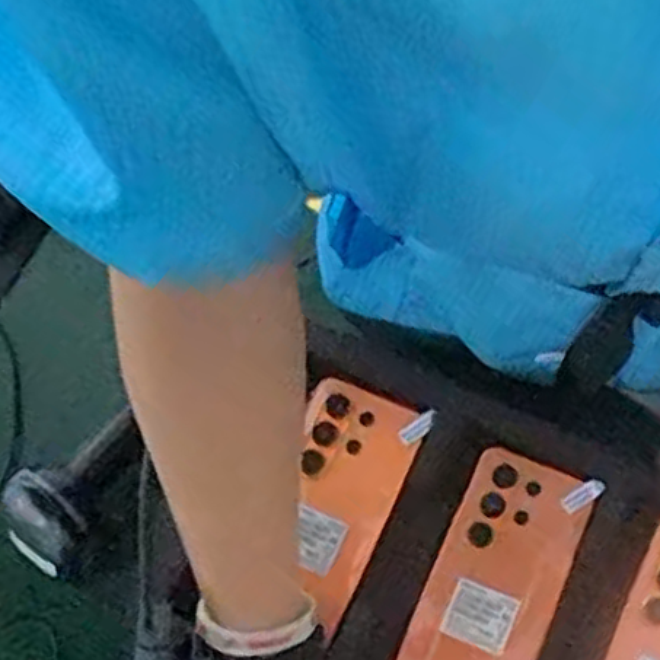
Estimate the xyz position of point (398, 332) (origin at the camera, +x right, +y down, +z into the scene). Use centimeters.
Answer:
(4.6, 0.3, 59.3)

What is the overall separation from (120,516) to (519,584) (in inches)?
10.97

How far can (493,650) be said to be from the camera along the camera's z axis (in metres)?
0.518

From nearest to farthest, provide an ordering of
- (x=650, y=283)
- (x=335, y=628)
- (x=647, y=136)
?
(x=647, y=136), (x=650, y=283), (x=335, y=628)

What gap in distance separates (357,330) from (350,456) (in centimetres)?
8.2

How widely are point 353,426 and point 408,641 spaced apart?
13.9cm

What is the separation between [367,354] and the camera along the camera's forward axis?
592 millimetres

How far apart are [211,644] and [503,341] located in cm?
24.3

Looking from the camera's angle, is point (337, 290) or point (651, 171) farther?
point (337, 290)

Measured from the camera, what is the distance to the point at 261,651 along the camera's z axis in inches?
17.44

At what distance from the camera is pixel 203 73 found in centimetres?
27.9

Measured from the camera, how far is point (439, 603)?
532 mm

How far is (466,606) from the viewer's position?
0.530 metres

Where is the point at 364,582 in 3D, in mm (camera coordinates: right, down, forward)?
(22, 155, 549)

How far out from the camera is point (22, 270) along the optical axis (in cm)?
74.9

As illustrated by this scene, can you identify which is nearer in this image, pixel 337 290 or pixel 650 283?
pixel 650 283

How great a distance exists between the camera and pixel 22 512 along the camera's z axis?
0.615 metres

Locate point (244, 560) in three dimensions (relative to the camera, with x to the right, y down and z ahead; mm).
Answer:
(-40, 110, 434)

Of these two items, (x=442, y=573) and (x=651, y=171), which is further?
(x=442, y=573)

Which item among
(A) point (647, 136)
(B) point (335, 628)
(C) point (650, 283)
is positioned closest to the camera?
(A) point (647, 136)

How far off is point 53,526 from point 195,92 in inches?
16.19

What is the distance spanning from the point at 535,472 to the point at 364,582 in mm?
126

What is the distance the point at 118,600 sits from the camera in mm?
648
